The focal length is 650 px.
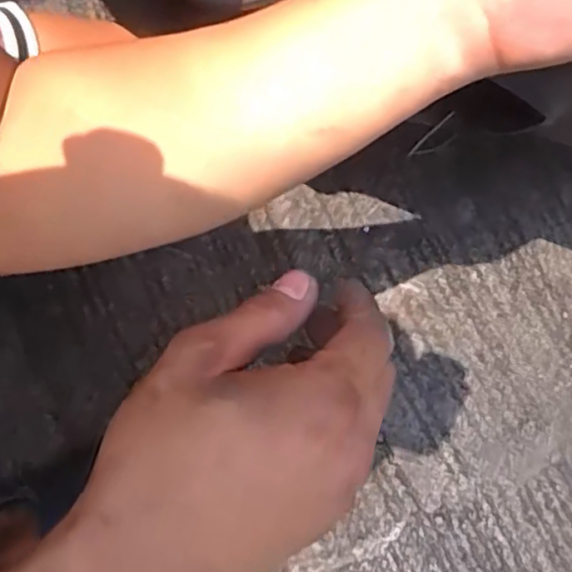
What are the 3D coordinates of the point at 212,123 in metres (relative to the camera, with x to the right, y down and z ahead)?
(-0.030, -0.068, 0.264)

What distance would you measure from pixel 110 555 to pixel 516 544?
57.3 cm

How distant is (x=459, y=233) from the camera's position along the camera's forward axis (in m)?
0.718

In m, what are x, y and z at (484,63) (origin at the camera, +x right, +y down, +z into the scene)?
(0.076, -0.085, 0.238)

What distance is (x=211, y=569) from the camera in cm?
22.5

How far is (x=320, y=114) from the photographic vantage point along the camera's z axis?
25.7 cm

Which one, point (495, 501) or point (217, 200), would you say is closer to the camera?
point (217, 200)

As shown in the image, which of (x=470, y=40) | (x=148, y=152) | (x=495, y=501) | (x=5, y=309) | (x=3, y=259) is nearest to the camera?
(x=470, y=40)

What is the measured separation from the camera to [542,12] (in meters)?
0.215

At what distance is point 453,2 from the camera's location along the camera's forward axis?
0.227 metres

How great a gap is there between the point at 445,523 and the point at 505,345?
0.191m

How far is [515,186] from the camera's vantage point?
2.353 ft

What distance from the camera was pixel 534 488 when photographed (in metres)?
0.684

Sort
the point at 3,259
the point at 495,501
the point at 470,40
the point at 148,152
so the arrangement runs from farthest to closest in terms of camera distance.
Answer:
the point at 495,501 → the point at 3,259 → the point at 148,152 → the point at 470,40

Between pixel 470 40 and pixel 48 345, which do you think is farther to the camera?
pixel 48 345

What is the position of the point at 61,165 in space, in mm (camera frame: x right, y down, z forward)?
(-96, -53, 277)

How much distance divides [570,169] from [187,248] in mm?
440

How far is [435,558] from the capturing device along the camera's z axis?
68.1 cm

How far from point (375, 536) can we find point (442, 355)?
0.194 metres

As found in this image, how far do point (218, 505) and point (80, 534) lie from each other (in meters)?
0.044

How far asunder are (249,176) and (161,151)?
38 mm

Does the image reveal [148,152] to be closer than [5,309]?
Yes

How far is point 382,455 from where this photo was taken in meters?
0.696
